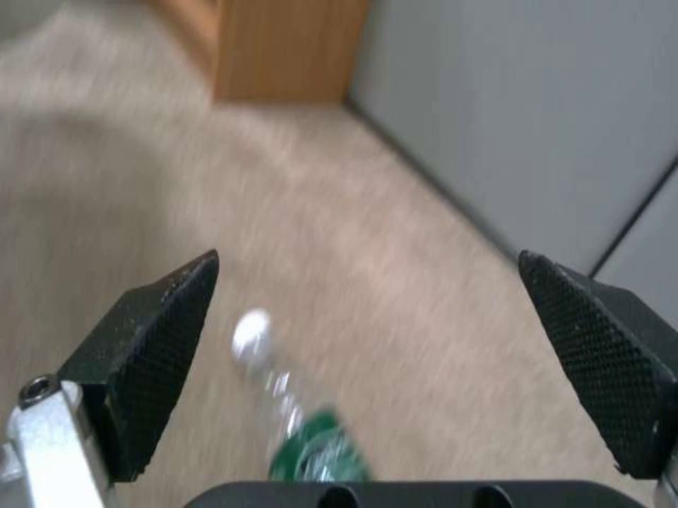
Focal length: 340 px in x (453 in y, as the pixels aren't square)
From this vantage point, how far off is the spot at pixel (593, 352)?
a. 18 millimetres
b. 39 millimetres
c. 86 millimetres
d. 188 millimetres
c.

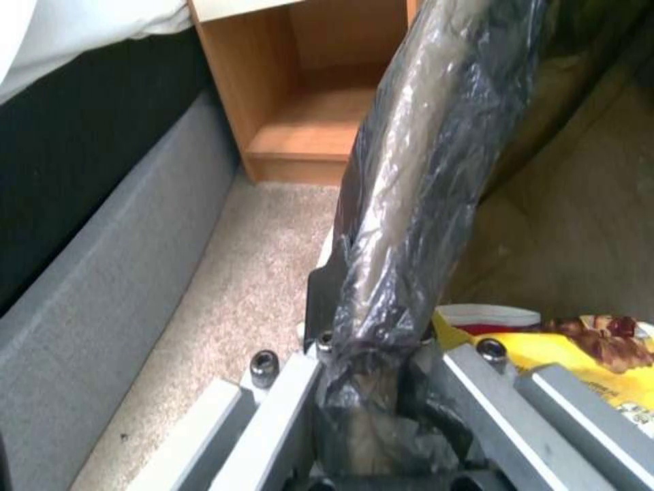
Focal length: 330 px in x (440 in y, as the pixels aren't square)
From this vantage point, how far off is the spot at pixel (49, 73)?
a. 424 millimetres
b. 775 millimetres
a.

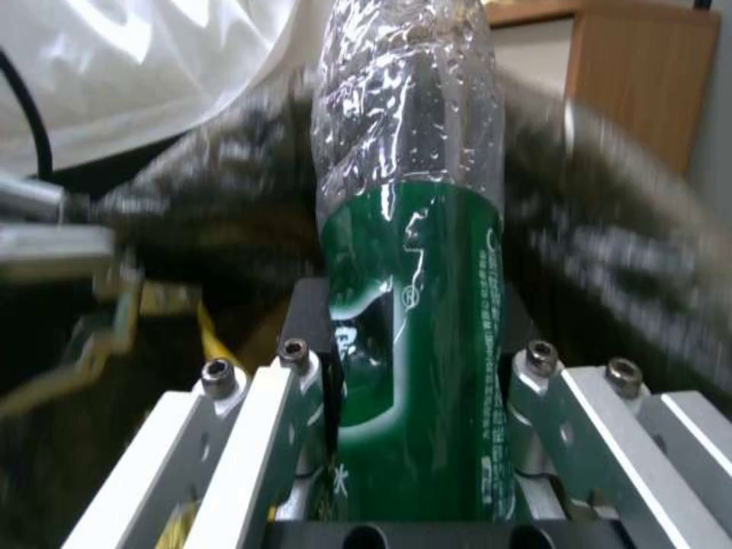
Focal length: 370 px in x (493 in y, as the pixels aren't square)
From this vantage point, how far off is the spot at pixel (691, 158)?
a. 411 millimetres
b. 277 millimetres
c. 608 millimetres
c.

